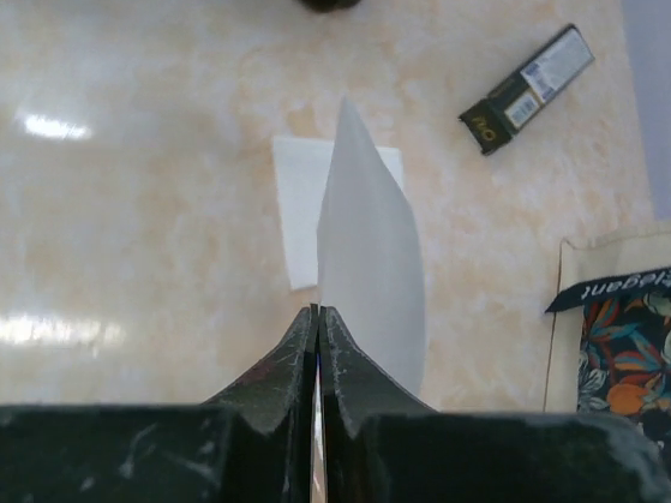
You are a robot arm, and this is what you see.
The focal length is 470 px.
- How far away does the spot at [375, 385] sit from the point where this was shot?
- 8.8 centimeters
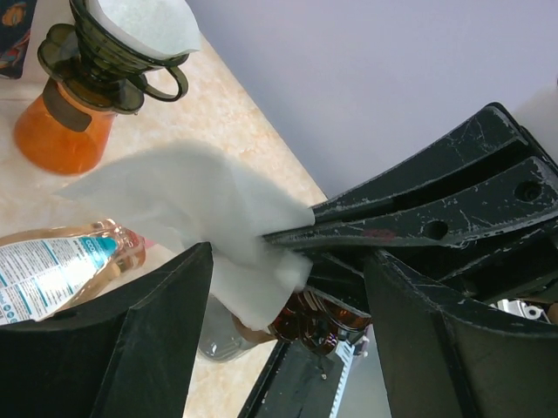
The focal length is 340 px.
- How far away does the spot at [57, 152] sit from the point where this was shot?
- 36.3 centimeters
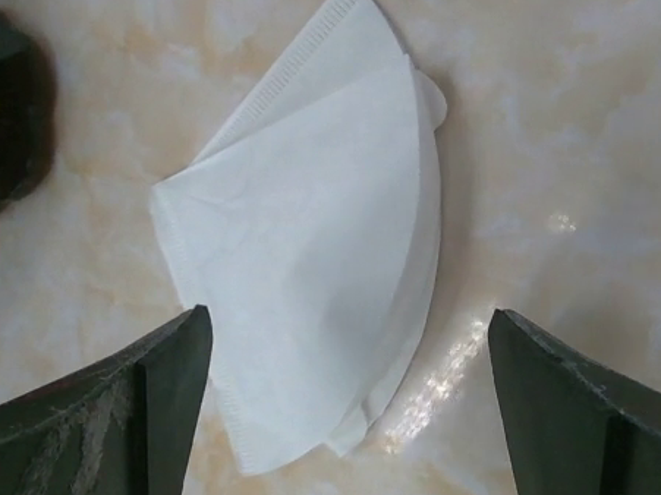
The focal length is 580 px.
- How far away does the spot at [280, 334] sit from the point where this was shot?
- 19.8 centimeters
